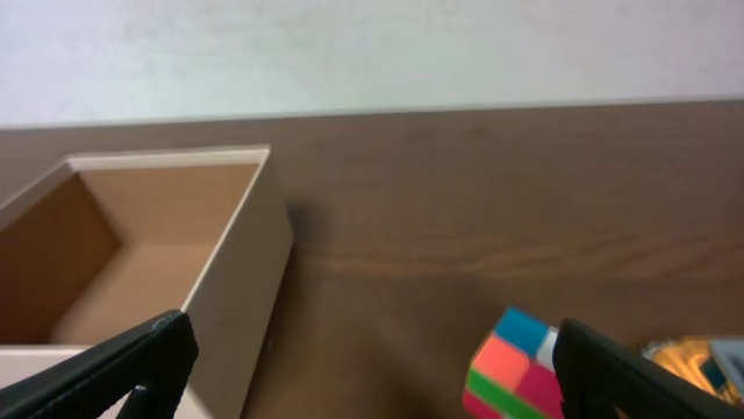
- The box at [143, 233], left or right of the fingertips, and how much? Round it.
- About 22 centimeters left, I think.
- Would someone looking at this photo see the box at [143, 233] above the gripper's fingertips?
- Yes.
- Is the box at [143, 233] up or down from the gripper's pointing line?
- Shift down.
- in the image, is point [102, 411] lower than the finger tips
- Yes.
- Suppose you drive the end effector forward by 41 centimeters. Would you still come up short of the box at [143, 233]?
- no
